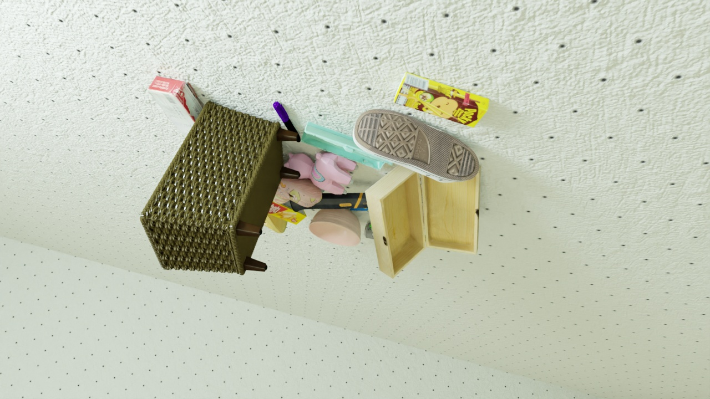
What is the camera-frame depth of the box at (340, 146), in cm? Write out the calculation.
Edge pixels: (303, 132), (390, 164)
Physical span parallel to the image plane: about 19.1 cm
Span in pixels = sqrt((390 - 303)^2 + (164 - 132)^2) = 93 px
Focal length: about 510 px
Depth = focal length * physical span / span in pixels = 510 * 19.1 / 93 = 104.7 cm
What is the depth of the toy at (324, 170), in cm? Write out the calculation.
Edge pixels: (288, 155), (351, 180)
Physical span parallel to the image plane: about 15.3 cm
Span in pixels = sqrt((351 - 288)^2 + (180 - 155)^2) = 68 px
Depth = focal length * physical span / span in pixels = 510 * 15.3 / 68 = 114.8 cm
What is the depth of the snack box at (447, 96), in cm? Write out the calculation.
Edge pixels: (399, 87), (483, 115)
Physical span parallel to the image plane: about 15.1 cm
Span in pixels = sqrt((483 - 399)^2 + (115 - 87)^2) = 89 px
Depth = focal length * physical span / span in pixels = 510 * 15.1 / 89 = 86.5 cm
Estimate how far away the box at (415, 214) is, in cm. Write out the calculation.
Edge pixels: (368, 212), (479, 212)
Physical span parallel to the image plane: about 24.5 cm
Span in pixels = 479 - 368 = 111 px
Depth = focal length * physical span / span in pixels = 510 * 24.5 / 111 = 112.6 cm
